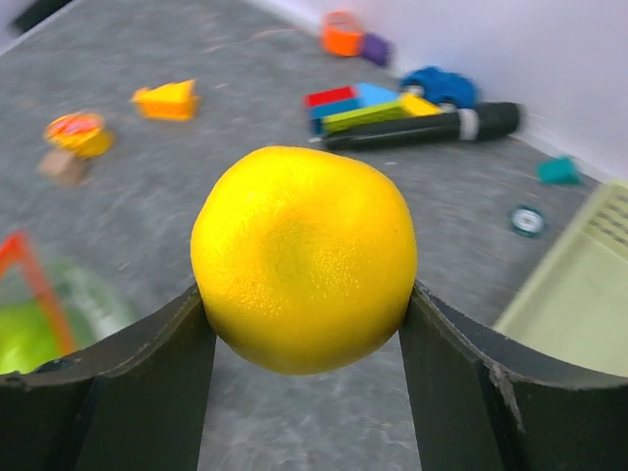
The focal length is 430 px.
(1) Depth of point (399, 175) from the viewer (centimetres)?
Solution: Maybe 50.4cm.
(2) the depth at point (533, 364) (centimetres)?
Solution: 7.4cm, roughly.
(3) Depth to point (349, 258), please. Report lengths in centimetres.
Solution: It's about 11.4cm away.
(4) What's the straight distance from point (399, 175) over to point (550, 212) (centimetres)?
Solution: They're about 17.4cm apart.
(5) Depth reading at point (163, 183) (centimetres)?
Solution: It's roughly 51.0cm from the lens.
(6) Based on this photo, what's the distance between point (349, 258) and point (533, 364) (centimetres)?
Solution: Close to 5.2cm.
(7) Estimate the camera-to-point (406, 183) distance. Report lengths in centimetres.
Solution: It's roughly 49.9cm from the lens.
